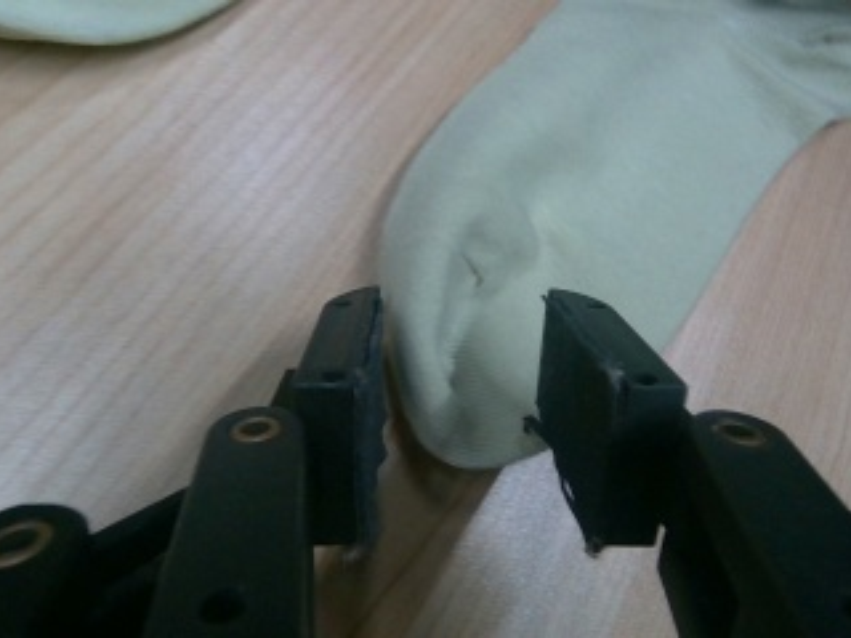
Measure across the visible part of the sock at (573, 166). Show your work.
True span ≈ 7.2 cm
Edges: (479, 86), (706, 280)
Apparent span = √((706 - 479)² + (280 - 86)²) = 299 px
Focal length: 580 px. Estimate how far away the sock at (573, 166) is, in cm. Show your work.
Depth = focal length × true span / apparent span = 580 × 7.2 / 299 = 14.0 cm
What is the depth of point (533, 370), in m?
0.103
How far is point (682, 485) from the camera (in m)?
0.070
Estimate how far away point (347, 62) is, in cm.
14.1
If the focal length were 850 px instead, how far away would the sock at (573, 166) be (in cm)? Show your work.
Depth = focal length × true span / apparent span = 850 × 7.2 / 299 = 20.5 cm
